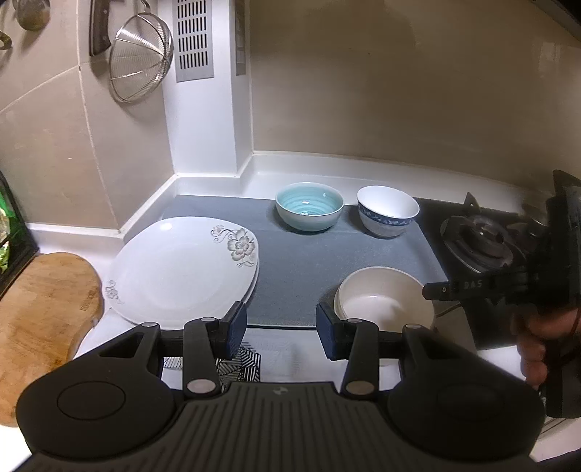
larger camera distance the point at <275, 314> or the point at <514, 231>: point at <514, 231>
the point at <83, 212> observed depth (millimeters): 375
real distance the point at <275, 314> to the point at <252, 71> (millimeters): 527
the point at <143, 353> camera range (millimeters): 71
depth at the point at <229, 268> (millimeters): 368
the point at <62, 254> depth (from camera) (millimeters): 391
the point at <252, 71> camera depth (millimeters): 528
